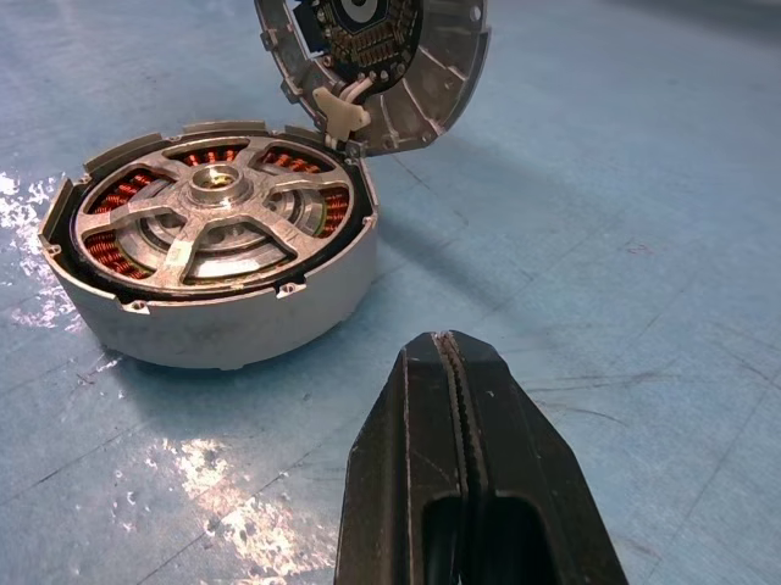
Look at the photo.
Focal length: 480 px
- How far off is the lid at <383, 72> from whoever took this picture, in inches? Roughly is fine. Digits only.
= 6
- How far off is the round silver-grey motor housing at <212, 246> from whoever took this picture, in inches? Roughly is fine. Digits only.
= 5
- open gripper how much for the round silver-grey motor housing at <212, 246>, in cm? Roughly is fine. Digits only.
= 9
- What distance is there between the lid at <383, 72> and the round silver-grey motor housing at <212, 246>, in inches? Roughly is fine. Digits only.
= 3
